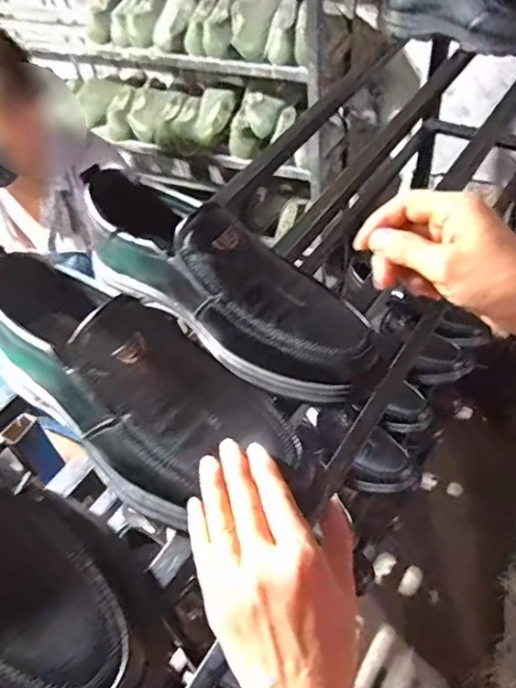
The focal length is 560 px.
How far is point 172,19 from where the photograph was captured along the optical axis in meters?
1.285

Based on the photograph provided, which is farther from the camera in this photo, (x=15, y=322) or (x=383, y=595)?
(x=383, y=595)

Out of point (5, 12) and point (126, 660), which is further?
point (5, 12)

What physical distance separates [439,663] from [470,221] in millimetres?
1164

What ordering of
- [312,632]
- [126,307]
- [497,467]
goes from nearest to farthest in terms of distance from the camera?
[312,632]
[126,307]
[497,467]

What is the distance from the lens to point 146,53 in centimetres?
134.3

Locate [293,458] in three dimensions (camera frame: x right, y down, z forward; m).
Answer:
(0.022, 0.070, 0.335)

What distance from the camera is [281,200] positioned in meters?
1.650

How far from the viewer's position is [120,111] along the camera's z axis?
4.872ft

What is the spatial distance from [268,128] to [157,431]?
3.800ft

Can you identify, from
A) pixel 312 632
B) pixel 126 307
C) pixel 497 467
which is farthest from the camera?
pixel 497 467

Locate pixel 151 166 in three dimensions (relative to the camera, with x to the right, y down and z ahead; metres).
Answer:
(-0.350, -0.580, 1.950)

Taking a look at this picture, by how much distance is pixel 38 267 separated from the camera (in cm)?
42.9

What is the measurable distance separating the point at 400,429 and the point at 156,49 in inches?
39.42

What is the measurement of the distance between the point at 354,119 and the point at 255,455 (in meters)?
1.379

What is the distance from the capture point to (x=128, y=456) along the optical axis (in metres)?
0.361

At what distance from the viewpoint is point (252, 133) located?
1.405 metres

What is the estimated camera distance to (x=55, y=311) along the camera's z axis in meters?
0.425

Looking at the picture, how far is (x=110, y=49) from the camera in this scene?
1.382 m

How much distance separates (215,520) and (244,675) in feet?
0.260

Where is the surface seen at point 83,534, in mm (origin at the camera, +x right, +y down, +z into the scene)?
(-104, 115, 332)

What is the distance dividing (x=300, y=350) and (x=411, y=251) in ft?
0.325

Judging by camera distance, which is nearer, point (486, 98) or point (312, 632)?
point (312, 632)
